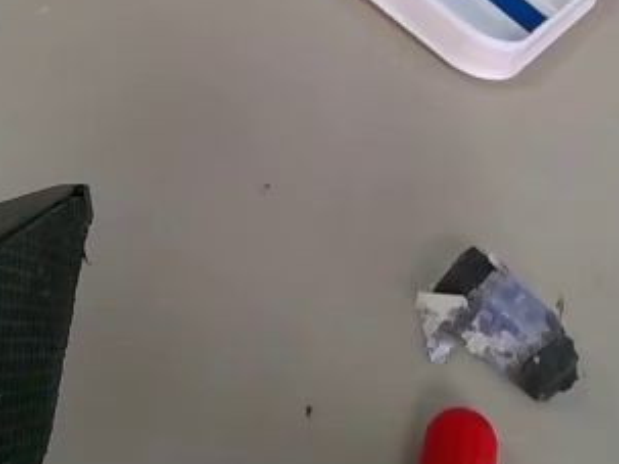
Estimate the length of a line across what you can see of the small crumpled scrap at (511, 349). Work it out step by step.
Actual size ≈ 4.1 cm
Endpoints: (435, 284), (560, 392)
Size in pixels = √((560 − 435)² + (392 − 284)²) = 165 px
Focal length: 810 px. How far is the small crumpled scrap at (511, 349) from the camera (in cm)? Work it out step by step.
Depth = focal length × actual size / size in pixels = 810 × 4.1 / 165 = 20.1 cm
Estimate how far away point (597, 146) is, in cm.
26.6
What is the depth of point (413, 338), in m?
0.212
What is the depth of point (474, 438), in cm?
18.9
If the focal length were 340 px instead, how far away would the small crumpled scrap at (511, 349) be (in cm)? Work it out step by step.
Depth = focal length × actual size / size in pixels = 340 × 4.1 / 165 = 8.4 cm
